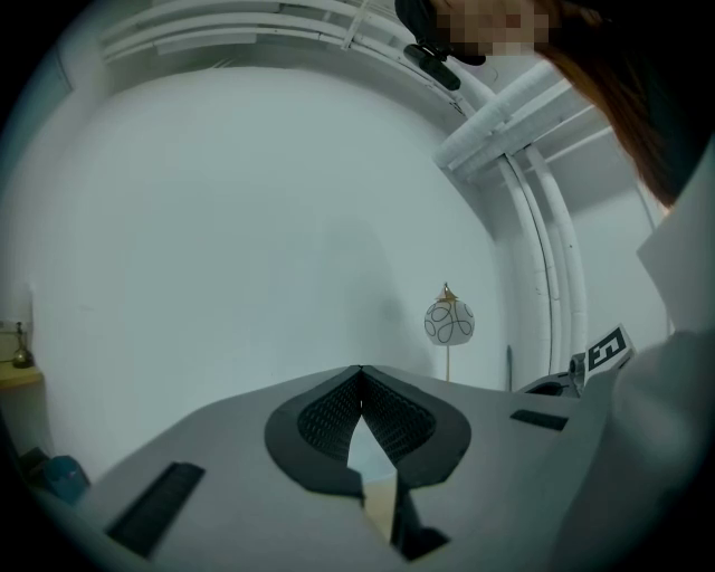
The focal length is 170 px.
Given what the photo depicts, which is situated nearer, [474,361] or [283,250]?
[283,250]

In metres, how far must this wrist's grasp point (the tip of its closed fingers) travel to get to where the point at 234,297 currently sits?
0.452

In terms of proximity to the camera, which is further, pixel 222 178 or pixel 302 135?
pixel 302 135

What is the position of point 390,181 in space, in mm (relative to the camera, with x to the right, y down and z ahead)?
(144, -473, 687)

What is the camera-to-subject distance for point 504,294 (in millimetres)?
962

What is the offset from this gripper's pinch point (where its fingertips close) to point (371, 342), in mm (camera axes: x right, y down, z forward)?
(34, 133, 424)

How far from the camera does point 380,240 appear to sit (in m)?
0.611

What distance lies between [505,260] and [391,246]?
3.187ft

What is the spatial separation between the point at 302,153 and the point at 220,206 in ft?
1.195

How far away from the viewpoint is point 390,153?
72.9 cm

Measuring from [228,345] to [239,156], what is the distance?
2.082ft

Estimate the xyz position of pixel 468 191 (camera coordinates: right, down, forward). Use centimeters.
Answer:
(78.9, -67.6, 99.3)

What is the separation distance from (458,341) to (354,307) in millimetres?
312

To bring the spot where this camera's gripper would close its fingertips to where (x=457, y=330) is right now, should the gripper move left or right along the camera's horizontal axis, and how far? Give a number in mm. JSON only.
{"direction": "right", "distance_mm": 225}

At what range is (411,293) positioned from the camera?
627 mm

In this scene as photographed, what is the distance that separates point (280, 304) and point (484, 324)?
100.4cm

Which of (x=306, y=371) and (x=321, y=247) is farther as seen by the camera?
(x=321, y=247)

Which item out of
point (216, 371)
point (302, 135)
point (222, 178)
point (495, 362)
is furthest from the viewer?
point (495, 362)

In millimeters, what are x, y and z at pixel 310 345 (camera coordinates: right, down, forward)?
(-140, 174, 460)

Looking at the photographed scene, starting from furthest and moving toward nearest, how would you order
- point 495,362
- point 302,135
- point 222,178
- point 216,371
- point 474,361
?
point 495,362 > point 474,361 > point 302,135 > point 222,178 > point 216,371

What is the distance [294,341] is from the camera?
445 millimetres

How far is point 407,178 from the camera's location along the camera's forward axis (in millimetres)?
738

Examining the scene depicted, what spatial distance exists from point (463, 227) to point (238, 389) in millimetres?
1228

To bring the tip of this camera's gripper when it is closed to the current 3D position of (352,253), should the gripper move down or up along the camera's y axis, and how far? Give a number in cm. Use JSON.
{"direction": "up", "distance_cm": 16.3}

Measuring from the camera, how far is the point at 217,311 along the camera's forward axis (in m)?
0.375

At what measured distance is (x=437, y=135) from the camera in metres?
1.012

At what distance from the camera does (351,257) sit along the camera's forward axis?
55.4cm
